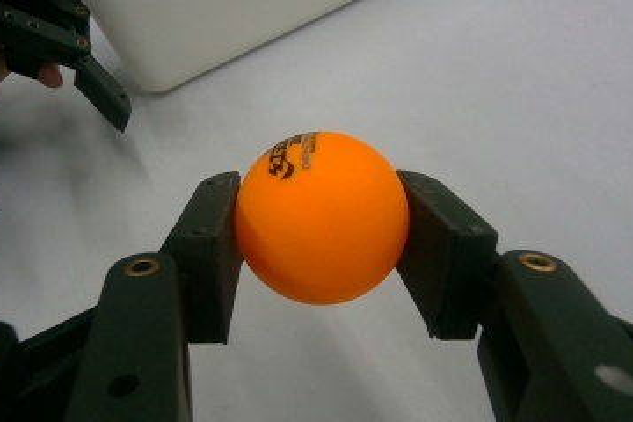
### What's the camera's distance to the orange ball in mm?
Around 82 millimetres.

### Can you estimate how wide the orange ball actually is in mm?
I'd say 40 millimetres.

